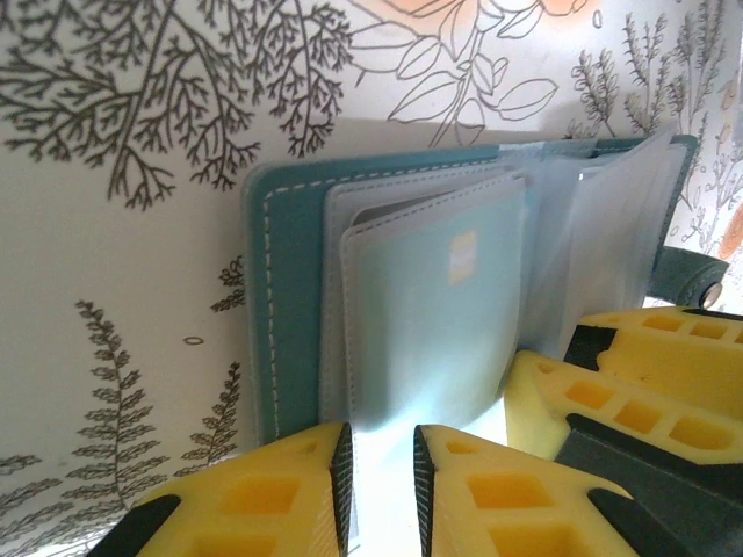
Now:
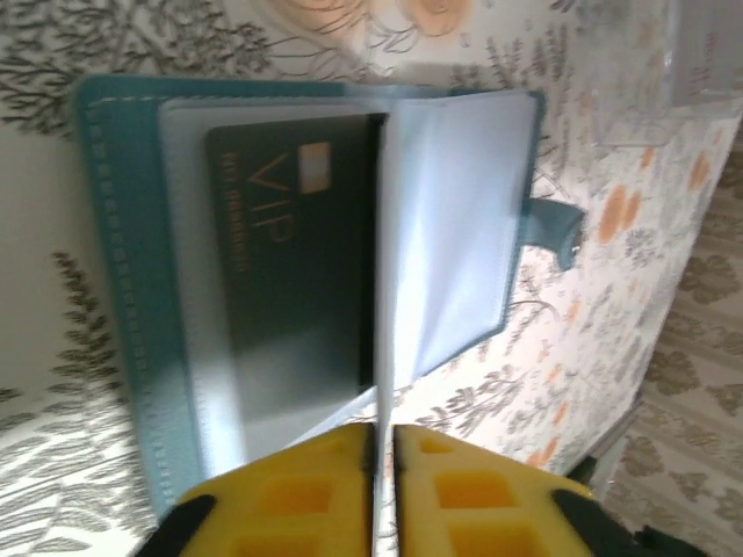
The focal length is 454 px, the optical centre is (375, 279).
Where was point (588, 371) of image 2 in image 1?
hidden
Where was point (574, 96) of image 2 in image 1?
[719, 86]
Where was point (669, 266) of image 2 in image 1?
out of view
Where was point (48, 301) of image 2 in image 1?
[71, 361]
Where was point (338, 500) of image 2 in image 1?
on the gripper
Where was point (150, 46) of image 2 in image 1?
[198, 40]
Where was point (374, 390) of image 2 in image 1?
hidden
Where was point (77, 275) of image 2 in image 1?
[105, 330]
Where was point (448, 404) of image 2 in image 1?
hidden
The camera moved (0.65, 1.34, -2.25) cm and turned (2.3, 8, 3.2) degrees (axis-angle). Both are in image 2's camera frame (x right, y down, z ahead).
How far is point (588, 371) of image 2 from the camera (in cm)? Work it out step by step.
Same point in image 1: hidden, so can't triangulate
Depth: about 37.7 cm
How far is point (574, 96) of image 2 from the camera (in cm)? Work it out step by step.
Same point in image 1: (719, 86)
Lens distortion: small
Corrected for the turn = (719, 86) rotated by (-2.3, -8, -3.2) degrees = (615, 107)
Parallax in x = 615 - 574 = 41 px
Pixels from centre = 615 - 375 = 240 px
Depth = (focal length * move right - pixels from centre * move ahead) / parallax = (454 * 0.65 - 240 * (-2.25)) / 41 = (295.1 - (-540)) / 41 = 835.1 / 41 = 20.4 cm
